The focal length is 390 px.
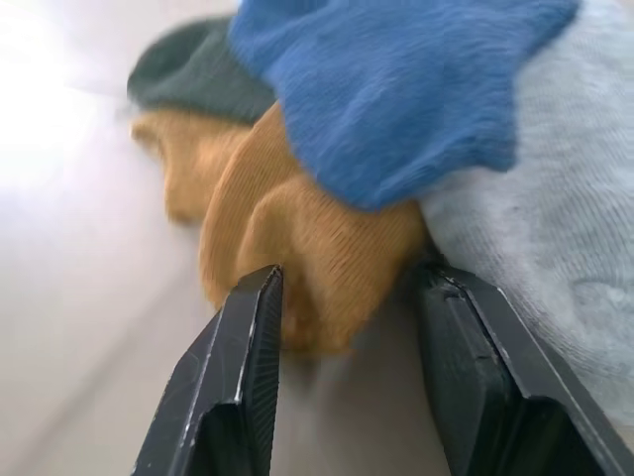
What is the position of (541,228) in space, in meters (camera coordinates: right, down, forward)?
(0.053, -0.002, 0.088)

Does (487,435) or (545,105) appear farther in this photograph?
(545,105)

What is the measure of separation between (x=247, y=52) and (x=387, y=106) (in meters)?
0.092

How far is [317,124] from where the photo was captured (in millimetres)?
100

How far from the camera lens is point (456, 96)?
0.091 metres

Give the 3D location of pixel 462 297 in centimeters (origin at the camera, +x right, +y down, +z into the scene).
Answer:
(2.8, 1.1, 7.3)

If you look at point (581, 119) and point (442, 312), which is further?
point (581, 119)

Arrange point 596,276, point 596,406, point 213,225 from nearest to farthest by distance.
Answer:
point 596,406 < point 596,276 < point 213,225

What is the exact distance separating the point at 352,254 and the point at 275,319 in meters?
0.022

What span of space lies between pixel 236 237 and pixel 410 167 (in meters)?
0.049

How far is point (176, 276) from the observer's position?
0.131 meters

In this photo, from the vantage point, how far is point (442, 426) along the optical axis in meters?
0.074

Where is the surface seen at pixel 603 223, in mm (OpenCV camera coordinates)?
(67, -3, 88)

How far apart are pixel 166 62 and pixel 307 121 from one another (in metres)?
0.123

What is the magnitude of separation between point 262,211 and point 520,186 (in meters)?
0.063

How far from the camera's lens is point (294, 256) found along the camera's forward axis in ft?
0.324

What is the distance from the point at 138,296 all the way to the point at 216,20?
14.8cm

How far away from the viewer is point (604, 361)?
0.075 m

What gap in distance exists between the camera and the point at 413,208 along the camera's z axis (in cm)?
9.2

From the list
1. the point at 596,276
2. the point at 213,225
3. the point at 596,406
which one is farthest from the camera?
the point at 213,225

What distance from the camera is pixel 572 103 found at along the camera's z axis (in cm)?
9.9

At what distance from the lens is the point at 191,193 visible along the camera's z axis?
131mm

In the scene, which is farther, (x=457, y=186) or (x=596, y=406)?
(x=457, y=186)
